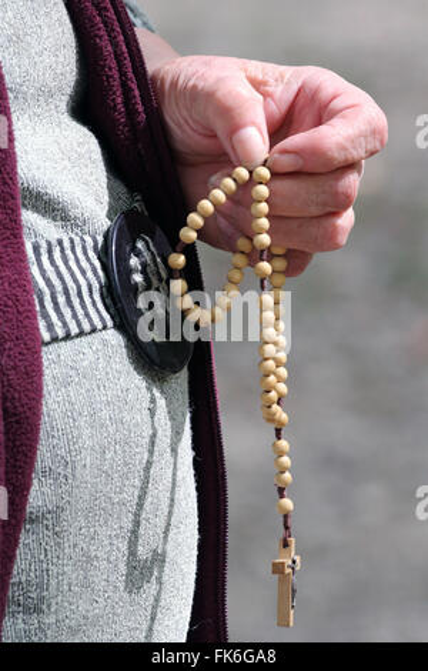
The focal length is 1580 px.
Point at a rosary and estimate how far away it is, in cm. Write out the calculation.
Location: (267, 341)
Endpoints: (228, 179), (293, 620)
Apparent span = √((293 − 228)² + (620 − 179)²) = 446 px
Real span ≈ 21.9 cm
Distance = focal length × real span / apparent span = 1580 × 21.9 / 446 = 77.6 cm
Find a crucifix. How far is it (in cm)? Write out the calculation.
Location: (286, 581)
Endpoints: (284, 626), (288, 538)
Apparent span = √((288 − 284)² + (626 − 538)²) = 88 px
Real span ≈ 4.3 cm
Distance = focal length × real span / apparent span = 1580 × 4.3 / 88 = 77.2 cm
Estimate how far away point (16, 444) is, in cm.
65.2
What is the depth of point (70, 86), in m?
0.746
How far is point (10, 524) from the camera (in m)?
0.653
